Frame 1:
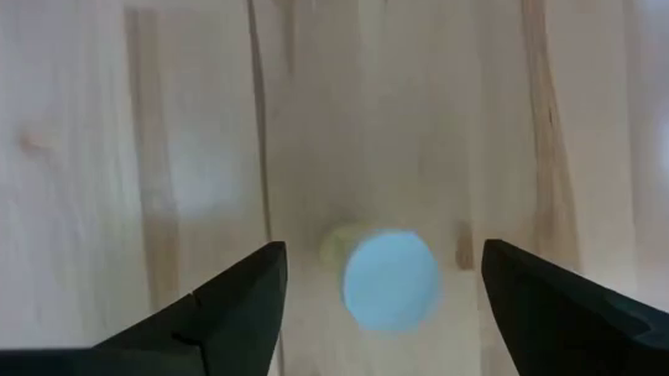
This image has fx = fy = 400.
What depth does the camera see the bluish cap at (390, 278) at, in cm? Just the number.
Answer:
10.4
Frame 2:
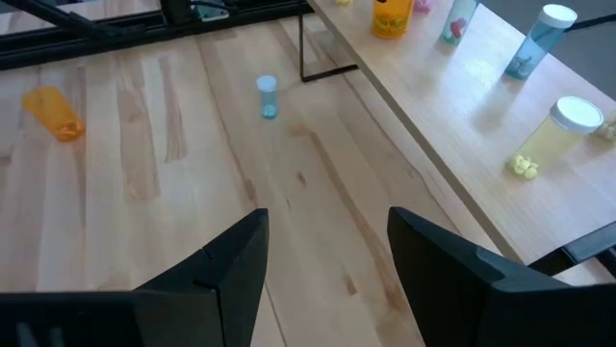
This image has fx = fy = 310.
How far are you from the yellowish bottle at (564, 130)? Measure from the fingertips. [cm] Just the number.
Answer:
17.8
